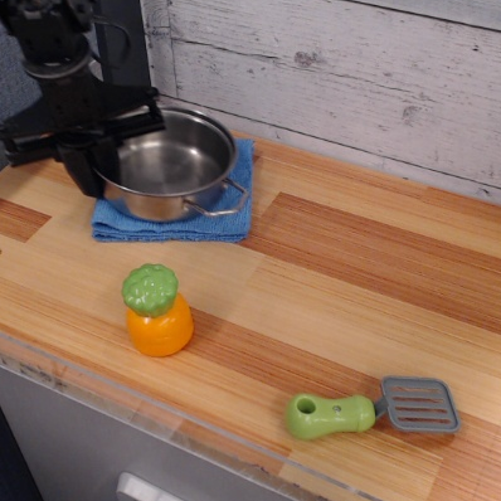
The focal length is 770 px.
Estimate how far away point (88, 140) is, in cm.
48.6
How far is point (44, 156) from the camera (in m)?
0.486
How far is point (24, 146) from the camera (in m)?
0.482
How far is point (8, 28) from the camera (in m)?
0.416
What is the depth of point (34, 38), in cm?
41.2
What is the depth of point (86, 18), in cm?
42.1
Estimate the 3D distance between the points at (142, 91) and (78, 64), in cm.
5.7
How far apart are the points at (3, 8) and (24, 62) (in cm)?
3.2
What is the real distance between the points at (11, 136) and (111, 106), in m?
0.063
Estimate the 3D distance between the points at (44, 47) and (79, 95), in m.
0.038
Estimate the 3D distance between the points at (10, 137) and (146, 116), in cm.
8.4
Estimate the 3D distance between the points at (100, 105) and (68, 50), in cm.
5.6
